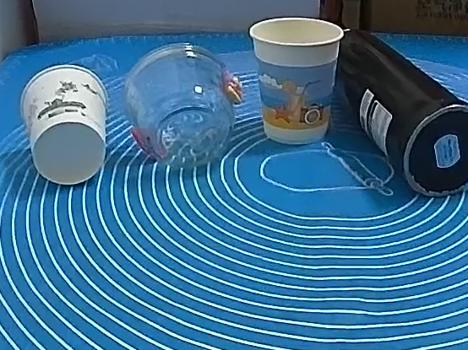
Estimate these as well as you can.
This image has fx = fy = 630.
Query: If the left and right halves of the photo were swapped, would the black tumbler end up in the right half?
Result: No.
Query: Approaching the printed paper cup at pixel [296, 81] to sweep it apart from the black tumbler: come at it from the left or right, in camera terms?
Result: Right.
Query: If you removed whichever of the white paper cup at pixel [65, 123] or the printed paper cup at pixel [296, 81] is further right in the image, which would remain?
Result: The white paper cup.
